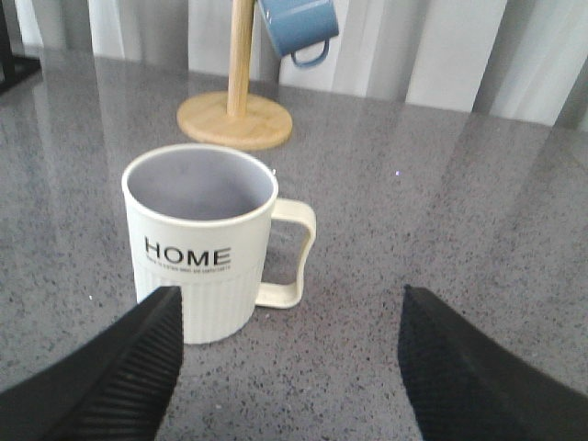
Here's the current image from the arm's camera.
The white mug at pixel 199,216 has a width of 10 cm.
